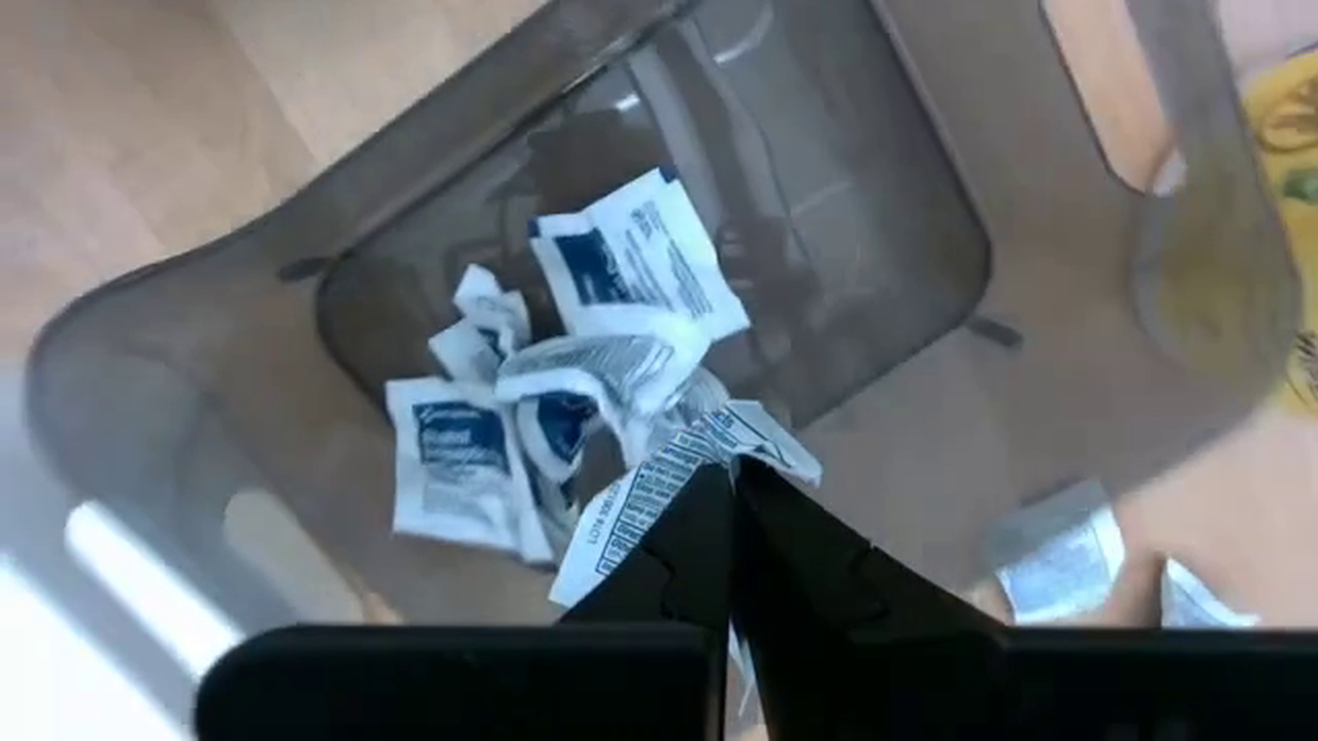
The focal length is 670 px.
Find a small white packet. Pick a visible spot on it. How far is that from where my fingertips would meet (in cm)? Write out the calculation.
Where the fingertips would meet: at (724, 488), depth: about 10.9 cm
Small white packet: at (625, 254), depth: about 17.8 cm
Forward = object depth - fingertip depth = 17.8 - 10.9 = 6.9 cm
Right of the fingertips: about -2.0 cm
Down from the fingertips: about -5.1 cm
Total distance = sqrt(forward^2 + right^2 + down^2) = sqrt(6.9^2 + (-2.0)^2 + (-5.1)^2) = 8.8 cm
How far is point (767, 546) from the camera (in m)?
0.08
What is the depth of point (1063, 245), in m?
0.20
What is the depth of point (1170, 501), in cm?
23.0
